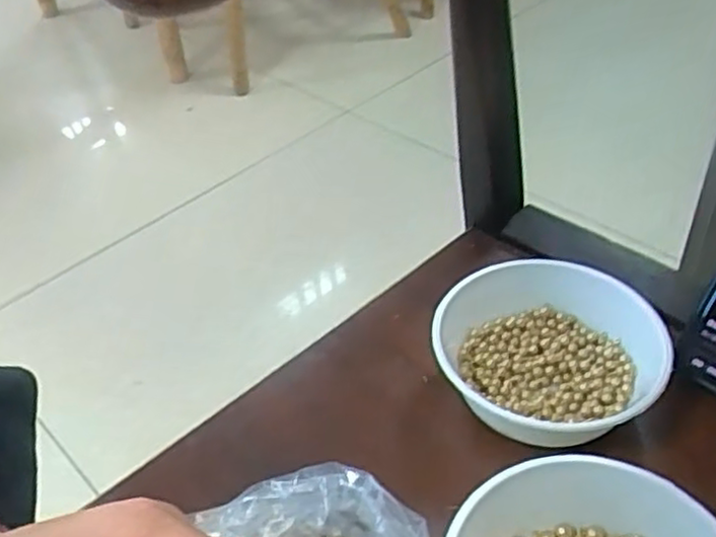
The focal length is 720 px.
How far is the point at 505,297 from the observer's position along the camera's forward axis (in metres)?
0.407

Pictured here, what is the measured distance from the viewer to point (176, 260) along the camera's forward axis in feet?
4.248

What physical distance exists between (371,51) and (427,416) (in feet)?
5.122

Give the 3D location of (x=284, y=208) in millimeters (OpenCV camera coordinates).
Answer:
(-140, -115, 1361)

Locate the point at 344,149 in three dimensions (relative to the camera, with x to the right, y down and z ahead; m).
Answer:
(-0.028, -0.244, 1.467)

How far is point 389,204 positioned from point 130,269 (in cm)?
48.5

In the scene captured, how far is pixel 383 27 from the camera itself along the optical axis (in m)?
1.848

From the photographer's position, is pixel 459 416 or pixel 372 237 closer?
pixel 459 416

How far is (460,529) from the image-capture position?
288 mm

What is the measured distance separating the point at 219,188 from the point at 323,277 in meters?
0.296

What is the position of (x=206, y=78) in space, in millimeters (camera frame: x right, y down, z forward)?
(-373, -468, 1761)

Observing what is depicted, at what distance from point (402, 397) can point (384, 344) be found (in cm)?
3.9

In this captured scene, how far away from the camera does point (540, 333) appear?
0.405m

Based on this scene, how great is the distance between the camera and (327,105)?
1641 mm

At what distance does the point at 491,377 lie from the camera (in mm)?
388

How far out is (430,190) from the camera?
133.1 cm

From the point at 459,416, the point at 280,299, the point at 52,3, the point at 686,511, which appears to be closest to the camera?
the point at 686,511

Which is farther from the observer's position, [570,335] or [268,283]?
[268,283]

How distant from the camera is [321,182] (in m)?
1.395

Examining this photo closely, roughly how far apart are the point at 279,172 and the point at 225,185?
0.108 m

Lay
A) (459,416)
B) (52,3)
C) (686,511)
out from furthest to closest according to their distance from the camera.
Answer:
(52,3), (459,416), (686,511)

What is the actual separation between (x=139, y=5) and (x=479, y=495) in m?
0.237

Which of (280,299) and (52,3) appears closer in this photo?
(280,299)
